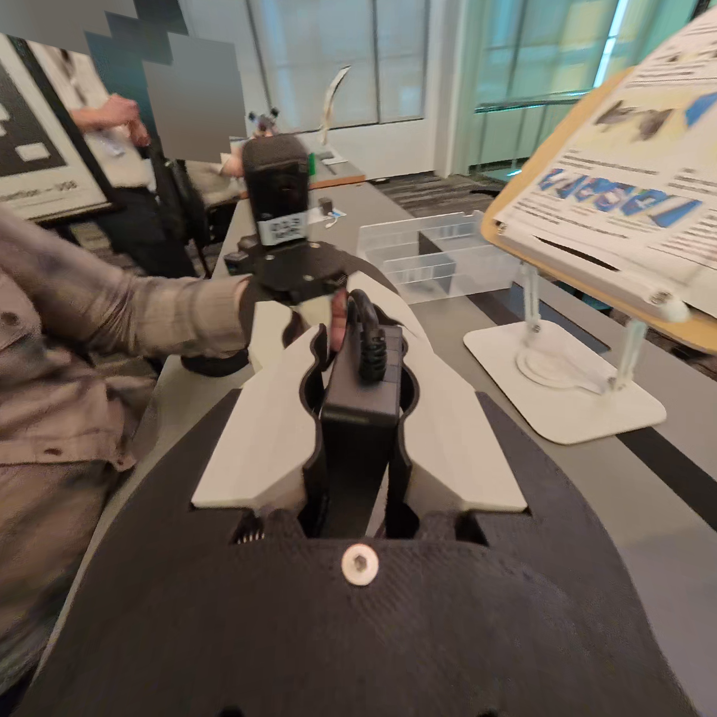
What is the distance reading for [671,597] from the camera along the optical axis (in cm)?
23.6

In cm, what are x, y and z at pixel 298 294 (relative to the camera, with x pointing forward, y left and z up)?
(23.6, 4.7, 5.0)

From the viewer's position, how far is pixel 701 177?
0.855 ft

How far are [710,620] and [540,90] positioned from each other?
661.2 cm

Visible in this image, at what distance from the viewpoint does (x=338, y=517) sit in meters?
0.110

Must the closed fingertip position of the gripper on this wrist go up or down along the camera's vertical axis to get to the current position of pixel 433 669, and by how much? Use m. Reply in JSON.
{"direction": "down", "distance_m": 0.056}

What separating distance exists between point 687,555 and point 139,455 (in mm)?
568

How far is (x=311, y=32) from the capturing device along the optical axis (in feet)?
12.312

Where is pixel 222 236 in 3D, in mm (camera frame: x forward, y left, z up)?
(2291, 1039, 929)

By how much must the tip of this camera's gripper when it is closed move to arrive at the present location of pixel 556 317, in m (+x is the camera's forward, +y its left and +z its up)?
(0.378, -0.349, 0.058)

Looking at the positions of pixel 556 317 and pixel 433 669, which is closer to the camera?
pixel 433 669

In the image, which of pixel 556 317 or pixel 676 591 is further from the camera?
pixel 556 317

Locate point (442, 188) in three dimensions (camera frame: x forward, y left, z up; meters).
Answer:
(4.363, -1.216, 2.473)

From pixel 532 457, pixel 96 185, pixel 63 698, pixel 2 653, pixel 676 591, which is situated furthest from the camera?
pixel 96 185

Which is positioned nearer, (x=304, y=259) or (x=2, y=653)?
(x=304, y=259)

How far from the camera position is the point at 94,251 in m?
3.024

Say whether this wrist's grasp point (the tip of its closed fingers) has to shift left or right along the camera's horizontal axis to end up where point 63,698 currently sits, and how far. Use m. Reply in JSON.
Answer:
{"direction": "left", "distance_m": 0.039}

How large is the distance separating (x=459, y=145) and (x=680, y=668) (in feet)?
19.076

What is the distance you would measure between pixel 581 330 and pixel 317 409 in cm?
55.1

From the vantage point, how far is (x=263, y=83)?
12.908 ft

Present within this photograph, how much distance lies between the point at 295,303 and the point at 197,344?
21.4 centimetres

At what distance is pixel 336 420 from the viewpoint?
0.086m

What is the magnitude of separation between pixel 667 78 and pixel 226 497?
53.4cm

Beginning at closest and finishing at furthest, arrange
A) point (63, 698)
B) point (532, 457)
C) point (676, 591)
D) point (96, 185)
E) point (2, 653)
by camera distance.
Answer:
point (63, 698), point (532, 457), point (676, 591), point (2, 653), point (96, 185)

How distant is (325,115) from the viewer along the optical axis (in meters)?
2.068

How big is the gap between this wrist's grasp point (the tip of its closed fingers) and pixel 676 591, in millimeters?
331

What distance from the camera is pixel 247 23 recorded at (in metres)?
3.580
